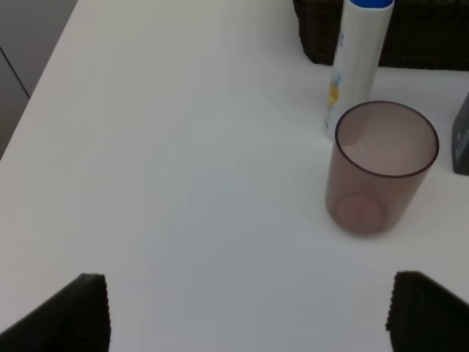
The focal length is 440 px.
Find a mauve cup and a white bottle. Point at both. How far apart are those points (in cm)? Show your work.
Mauve cup: pixel (385, 152), depth ≈ 36.9 cm
White bottle: pixel (365, 17), depth ≈ 35.0 cm
Gap in the image plane ≈ 10.6 cm
Depth gap = 36.9 - 35.0 = 1.9 cm
Straight-line distance = √(gap in the image plane² + depth gap²) = √(10.6² + 1.9²) = 10.8 cm
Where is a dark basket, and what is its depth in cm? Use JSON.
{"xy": [427, 37], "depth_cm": 45.9}
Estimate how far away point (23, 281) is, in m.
0.372
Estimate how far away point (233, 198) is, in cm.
40.9
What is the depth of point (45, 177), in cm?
43.5
